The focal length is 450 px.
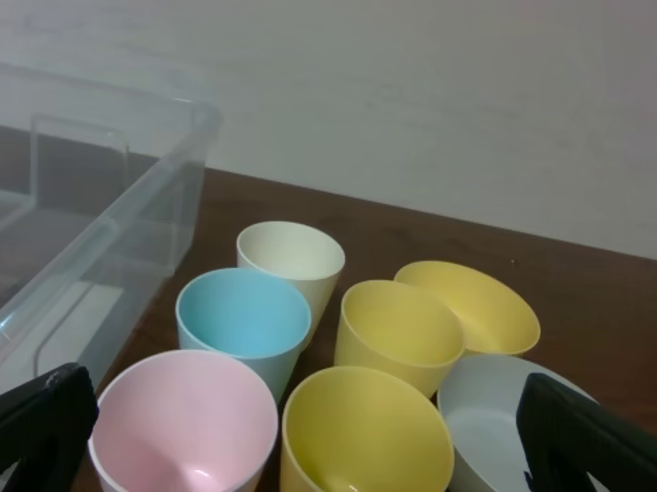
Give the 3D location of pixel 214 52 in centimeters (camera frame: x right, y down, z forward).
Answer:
(-14.1, -23.8, 53.4)

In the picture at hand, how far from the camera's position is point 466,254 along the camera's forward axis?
543 mm

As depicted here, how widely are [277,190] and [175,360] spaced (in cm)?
40.1

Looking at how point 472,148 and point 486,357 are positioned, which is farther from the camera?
point 472,148

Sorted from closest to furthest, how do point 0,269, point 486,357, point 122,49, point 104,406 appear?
point 104,406, point 486,357, point 0,269, point 122,49

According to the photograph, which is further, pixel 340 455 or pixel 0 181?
pixel 0 181

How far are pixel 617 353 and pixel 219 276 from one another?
1.266ft

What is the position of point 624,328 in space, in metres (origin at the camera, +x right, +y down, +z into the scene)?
(0.304, 0.085, 0.475)

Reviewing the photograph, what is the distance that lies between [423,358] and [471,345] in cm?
10.8

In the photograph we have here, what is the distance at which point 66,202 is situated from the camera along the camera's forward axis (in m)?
0.43

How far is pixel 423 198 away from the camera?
616 millimetres

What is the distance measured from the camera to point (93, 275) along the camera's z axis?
0.20 m

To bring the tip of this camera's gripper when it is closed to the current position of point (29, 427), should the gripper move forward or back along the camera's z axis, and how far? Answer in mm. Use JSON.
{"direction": "back", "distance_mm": 22}

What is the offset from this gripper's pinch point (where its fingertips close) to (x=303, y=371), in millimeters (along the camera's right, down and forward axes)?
(-13, 59, 236)

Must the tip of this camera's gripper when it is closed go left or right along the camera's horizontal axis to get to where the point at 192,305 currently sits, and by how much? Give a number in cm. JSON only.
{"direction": "left", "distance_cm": 7.4}

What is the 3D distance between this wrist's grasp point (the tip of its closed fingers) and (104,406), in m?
0.13

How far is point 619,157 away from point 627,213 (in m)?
0.08

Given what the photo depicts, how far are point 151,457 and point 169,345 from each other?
10.5cm

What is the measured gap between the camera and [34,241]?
1.269 ft

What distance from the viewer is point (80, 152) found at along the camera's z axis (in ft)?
1.34

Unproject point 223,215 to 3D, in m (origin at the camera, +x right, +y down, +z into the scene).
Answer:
(-0.122, -0.036, 0.508)

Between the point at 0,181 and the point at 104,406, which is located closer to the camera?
the point at 104,406

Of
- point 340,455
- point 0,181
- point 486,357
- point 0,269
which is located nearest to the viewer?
point 340,455

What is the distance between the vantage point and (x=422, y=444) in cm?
21.6

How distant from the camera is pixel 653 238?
625 mm

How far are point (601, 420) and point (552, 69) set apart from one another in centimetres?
55.4

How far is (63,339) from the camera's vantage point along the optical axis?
0.22m
